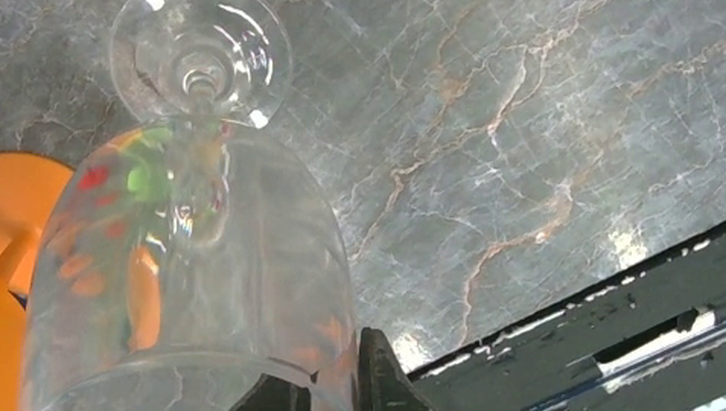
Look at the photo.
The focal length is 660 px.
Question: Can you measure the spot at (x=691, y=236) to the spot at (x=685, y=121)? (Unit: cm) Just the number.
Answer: 6.7

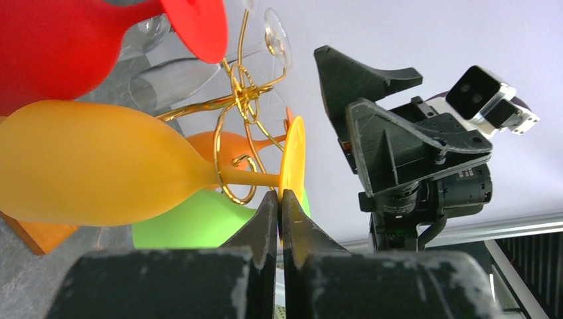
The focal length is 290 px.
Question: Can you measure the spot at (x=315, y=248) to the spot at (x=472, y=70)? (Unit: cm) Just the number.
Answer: 28.3

